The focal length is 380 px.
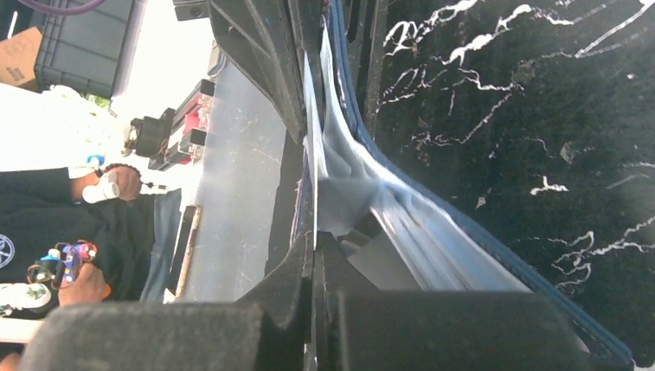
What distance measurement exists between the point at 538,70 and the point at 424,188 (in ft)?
0.284

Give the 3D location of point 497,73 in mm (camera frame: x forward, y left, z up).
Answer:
(210, -95, 62)

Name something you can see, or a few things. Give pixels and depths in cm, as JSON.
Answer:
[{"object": "thin sleeve page", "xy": [312, 127], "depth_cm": 14.7}]

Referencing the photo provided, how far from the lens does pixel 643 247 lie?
14.0 cm

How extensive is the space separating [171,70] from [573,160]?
4.156ft

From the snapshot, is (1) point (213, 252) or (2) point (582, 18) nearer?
(2) point (582, 18)

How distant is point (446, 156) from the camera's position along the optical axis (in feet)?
0.748

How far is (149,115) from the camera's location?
985 mm

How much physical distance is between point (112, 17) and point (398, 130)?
2282 mm

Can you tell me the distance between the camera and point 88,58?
6.319ft

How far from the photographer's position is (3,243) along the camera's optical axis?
35.58 inches

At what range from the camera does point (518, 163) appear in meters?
0.188

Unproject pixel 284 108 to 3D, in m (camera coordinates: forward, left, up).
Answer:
(0.167, 0.019, 0.034)

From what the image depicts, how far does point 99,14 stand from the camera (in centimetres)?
196.7

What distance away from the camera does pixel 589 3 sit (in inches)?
6.92

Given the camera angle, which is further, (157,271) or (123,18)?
(123,18)

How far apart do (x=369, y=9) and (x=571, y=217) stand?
0.251 meters

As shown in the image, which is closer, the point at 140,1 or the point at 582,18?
the point at 582,18
